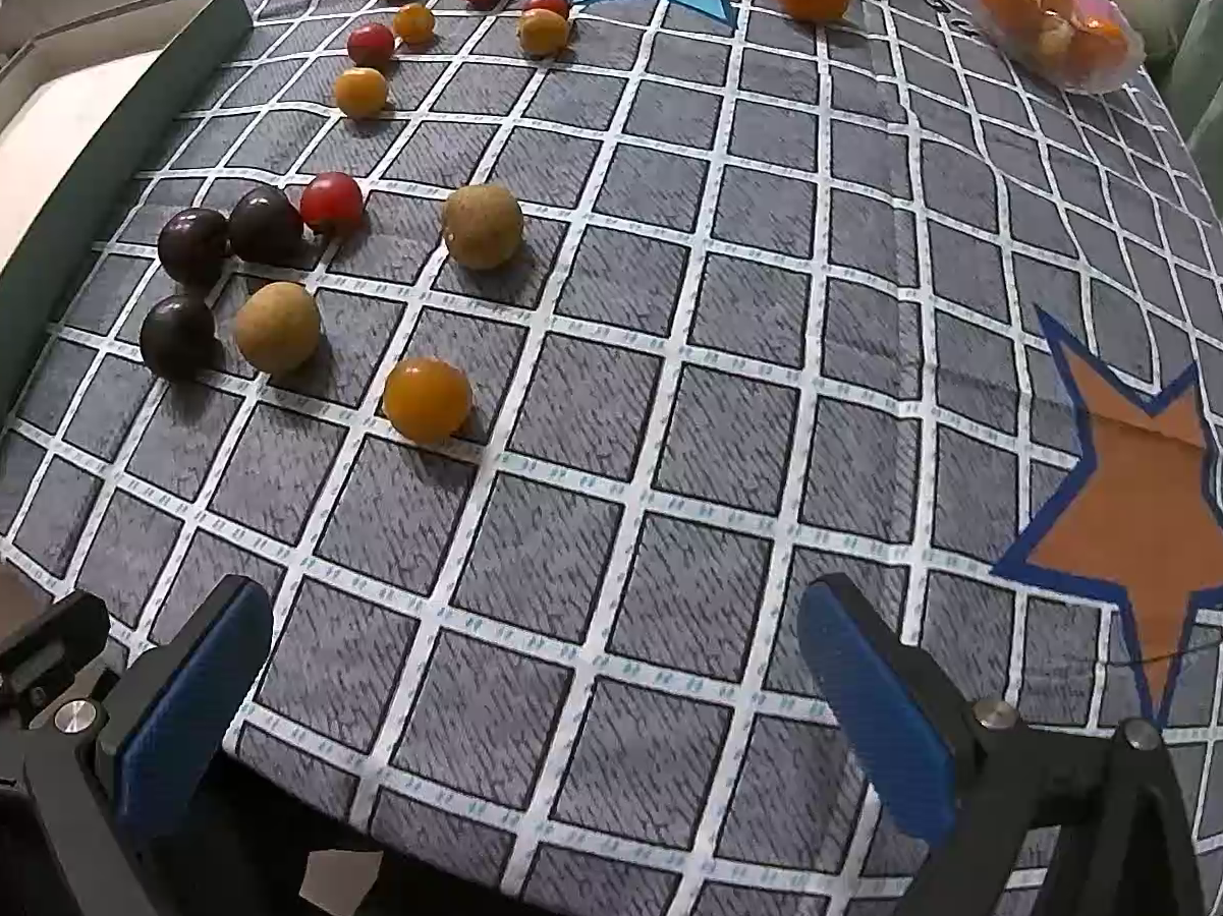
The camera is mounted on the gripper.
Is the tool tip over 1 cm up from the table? Yes.
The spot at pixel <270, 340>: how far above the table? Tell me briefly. Its height is 1.7 cm.
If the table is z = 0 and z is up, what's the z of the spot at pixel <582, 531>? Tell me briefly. It's 0.0 cm up.
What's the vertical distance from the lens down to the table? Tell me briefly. The camera is at 15.2 cm.
